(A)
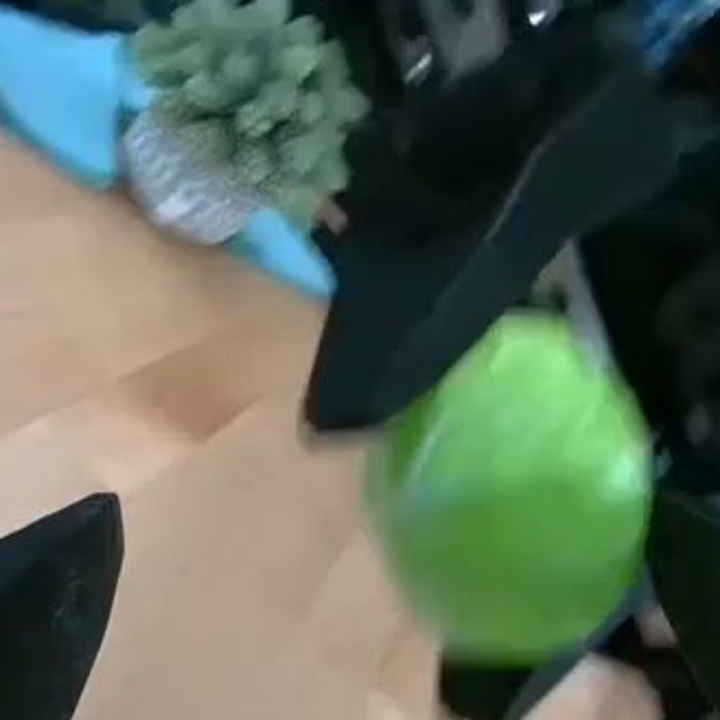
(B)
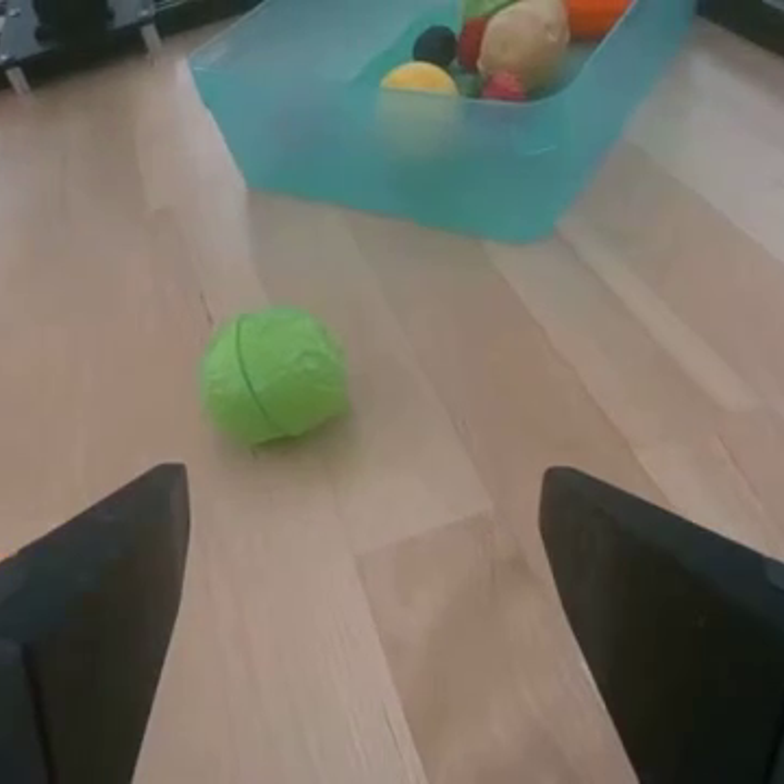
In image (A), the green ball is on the right.
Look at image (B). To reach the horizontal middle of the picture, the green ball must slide right.
